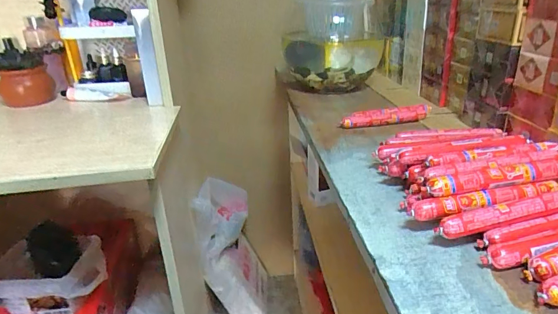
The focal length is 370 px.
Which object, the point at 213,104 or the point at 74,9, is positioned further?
the point at 213,104

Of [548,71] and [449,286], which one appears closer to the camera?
[449,286]

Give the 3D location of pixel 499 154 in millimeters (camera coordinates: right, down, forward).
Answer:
(241, -2, 384)

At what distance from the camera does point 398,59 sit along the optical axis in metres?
0.96

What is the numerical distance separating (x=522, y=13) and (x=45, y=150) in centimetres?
75.5

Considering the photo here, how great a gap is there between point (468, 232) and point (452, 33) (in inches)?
20.31

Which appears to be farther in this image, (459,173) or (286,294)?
(286,294)

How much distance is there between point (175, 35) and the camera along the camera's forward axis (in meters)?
1.01

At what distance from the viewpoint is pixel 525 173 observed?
35.1 cm

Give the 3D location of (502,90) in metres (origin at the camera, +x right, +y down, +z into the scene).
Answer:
(0.350, -0.105, 0.544)

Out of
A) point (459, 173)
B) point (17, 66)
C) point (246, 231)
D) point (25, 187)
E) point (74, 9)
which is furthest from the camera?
point (246, 231)

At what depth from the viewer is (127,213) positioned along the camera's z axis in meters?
1.19

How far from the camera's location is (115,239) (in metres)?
1.17

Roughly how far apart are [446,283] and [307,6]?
2.269ft

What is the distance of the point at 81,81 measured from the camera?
35.64 inches

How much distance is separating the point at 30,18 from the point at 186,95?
40.0 cm

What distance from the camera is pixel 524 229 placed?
32.0cm

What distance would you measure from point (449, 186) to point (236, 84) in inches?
31.03

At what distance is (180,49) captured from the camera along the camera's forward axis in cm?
104.4

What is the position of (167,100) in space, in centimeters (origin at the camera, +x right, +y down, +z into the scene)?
(-23.4, -12.2, 79.7)

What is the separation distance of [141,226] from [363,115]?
85.9 centimetres

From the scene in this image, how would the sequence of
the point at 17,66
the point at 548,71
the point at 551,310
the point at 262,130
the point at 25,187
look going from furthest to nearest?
the point at 262,130 → the point at 17,66 → the point at 25,187 → the point at 548,71 → the point at 551,310

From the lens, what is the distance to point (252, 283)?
1.20 m
